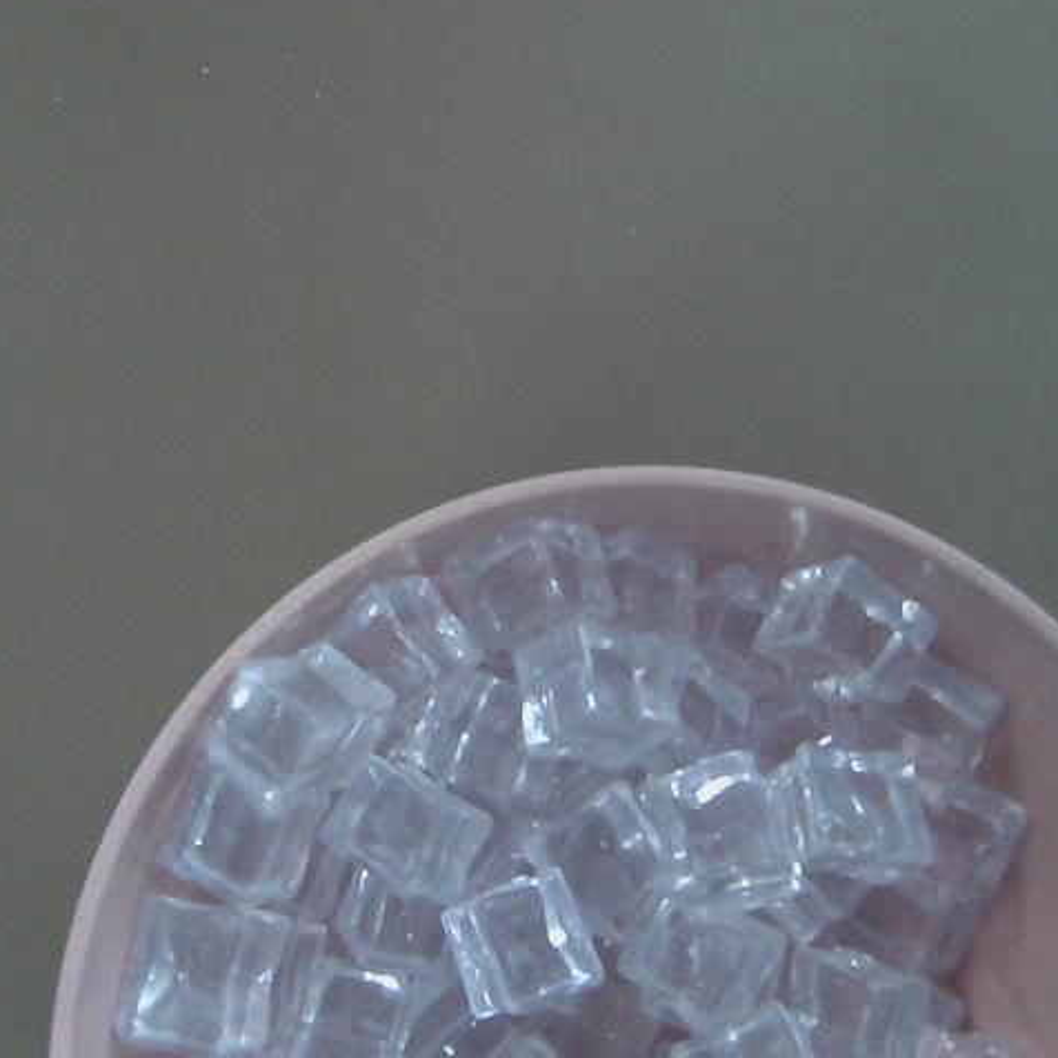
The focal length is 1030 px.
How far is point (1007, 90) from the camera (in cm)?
30.2
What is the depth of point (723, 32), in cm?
30.3
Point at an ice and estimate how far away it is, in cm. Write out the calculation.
Position in the image: (523, 947)
Opposite edges: (461, 971), (583, 923)
Size in the image = √((583 - 461)² + (971 - 923)²) = 131 px
Actual size ≈ 2.5 cm
Depth = focal length · actual size / size in the image = 1030 · 2.5 / 131 = 19.7 cm
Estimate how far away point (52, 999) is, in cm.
25.4
